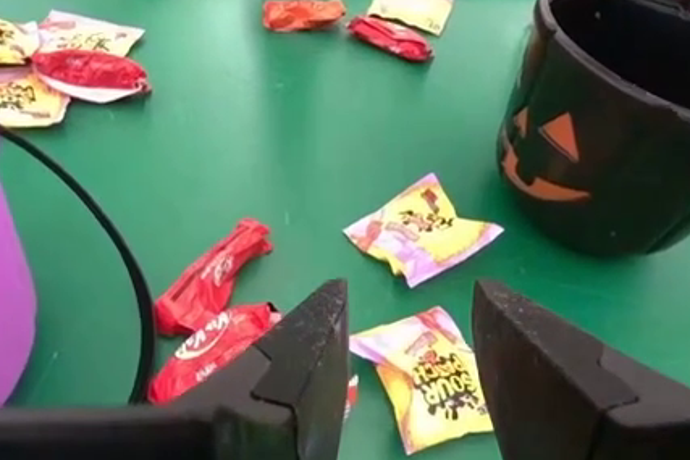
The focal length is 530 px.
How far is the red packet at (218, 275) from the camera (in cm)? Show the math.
Real span ≈ 8.5 cm
Opposite edges: (161, 333), (266, 228)
Apparent span = √((266 − 161)² + (333 − 228)²) = 148 px
Distance from the camera = focal length × real span ÷ apparent span = 530 × 8.5 ÷ 148 = 30.4 cm
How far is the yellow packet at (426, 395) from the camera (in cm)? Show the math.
Real span ≈ 6.7 cm
Opposite edges: (401, 320), (442, 441)
Apparent span = √((442 − 401)² + (441 − 320)²) = 128 px
Distance from the camera = focal length × real span ÷ apparent span = 530 × 6.7 ÷ 128 = 27.7 cm
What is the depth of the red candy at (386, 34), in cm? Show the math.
Real span ≈ 8.6 cm
Opposite edges: (353, 20), (432, 54)
Apparent span = √((432 − 353)² + (54 − 20)²) = 86 px
Distance from the camera = focal length × real span ÷ apparent span = 530 × 8.6 ÷ 86 = 53.0 cm
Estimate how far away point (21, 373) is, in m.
0.26
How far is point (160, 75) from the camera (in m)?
0.43
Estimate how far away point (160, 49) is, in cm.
45.5
